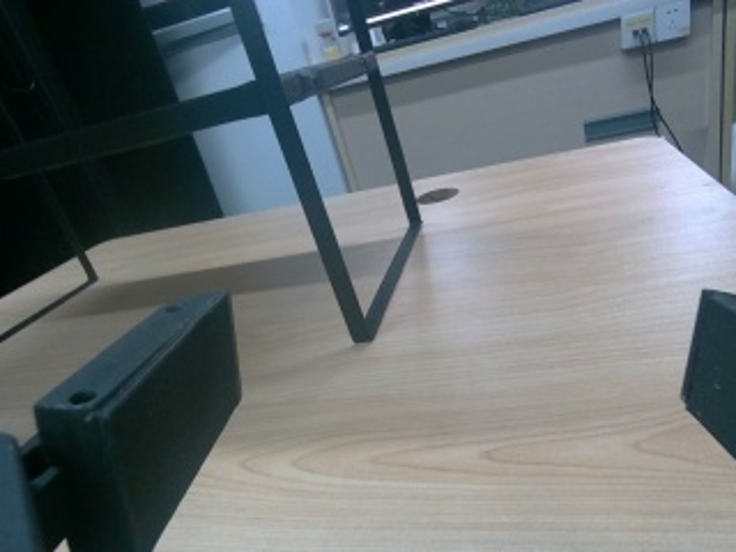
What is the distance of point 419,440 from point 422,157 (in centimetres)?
155.4

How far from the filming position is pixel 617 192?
0.382m

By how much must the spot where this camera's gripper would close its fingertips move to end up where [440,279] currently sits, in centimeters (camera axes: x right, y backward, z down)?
(2.9, -21.8, -0.4)

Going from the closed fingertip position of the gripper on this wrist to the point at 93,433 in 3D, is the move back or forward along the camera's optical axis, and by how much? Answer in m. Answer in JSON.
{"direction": "back", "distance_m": 0.050}

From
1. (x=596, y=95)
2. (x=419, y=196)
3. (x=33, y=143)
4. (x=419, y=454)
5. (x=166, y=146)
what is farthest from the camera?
(x=166, y=146)

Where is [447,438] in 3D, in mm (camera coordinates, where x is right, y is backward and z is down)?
(32, -195, 64)

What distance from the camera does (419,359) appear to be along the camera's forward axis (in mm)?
250

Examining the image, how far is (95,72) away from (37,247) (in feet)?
1.889

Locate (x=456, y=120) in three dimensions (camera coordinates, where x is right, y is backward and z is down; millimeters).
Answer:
(288, -1590, -500)

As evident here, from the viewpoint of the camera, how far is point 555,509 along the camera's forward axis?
0.152 meters

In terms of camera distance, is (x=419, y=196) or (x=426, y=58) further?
(x=426, y=58)

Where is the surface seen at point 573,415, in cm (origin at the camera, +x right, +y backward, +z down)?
(7.9, -18.5, 5.4)

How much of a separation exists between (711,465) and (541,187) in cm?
33.8

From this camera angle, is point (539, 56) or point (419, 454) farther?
point (539, 56)

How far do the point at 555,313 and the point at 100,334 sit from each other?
353 mm

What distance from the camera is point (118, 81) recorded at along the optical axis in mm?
1580

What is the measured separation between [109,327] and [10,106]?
4.929 feet

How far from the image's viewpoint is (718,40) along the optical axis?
1.272 metres

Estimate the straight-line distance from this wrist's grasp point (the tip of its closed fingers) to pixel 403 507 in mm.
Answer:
96

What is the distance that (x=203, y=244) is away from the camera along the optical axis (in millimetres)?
597

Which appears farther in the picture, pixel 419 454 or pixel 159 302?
pixel 159 302

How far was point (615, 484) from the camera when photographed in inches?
6.03

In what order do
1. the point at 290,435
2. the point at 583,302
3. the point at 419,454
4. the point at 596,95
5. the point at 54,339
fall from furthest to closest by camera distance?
the point at 596,95 > the point at 54,339 > the point at 583,302 > the point at 290,435 > the point at 419,454

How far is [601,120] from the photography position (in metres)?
1.466

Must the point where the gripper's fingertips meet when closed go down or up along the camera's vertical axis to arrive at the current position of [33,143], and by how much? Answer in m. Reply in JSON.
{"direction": "up", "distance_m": 0.076}

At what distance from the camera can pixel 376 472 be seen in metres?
0.191

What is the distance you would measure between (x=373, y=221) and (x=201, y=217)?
1.365m
